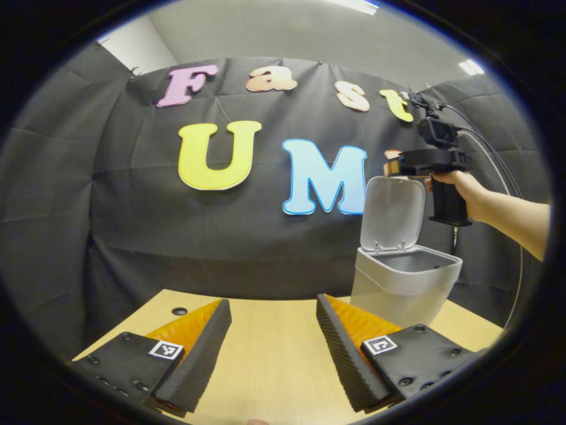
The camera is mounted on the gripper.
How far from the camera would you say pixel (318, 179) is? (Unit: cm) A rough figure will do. Roughly 76 cm
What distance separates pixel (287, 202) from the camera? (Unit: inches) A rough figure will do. Roughly 29 in
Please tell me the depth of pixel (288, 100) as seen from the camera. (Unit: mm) Roughly 777 mm
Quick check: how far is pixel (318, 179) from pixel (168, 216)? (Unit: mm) Roughly 653 mm
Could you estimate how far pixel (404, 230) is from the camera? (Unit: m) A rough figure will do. Roughly 0.47 m
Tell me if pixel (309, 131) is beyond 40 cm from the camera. Yes
